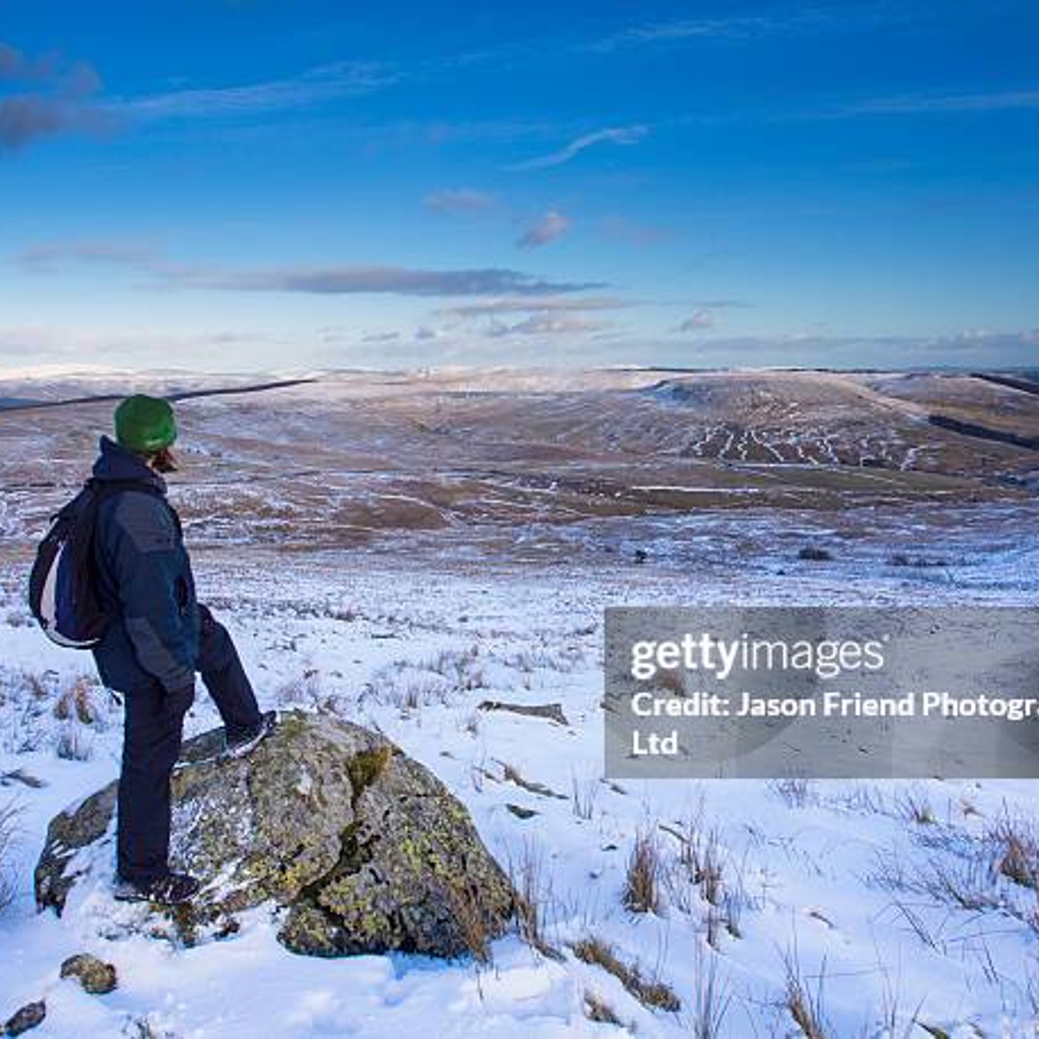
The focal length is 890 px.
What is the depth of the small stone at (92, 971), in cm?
359.4
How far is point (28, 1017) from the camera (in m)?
3.28
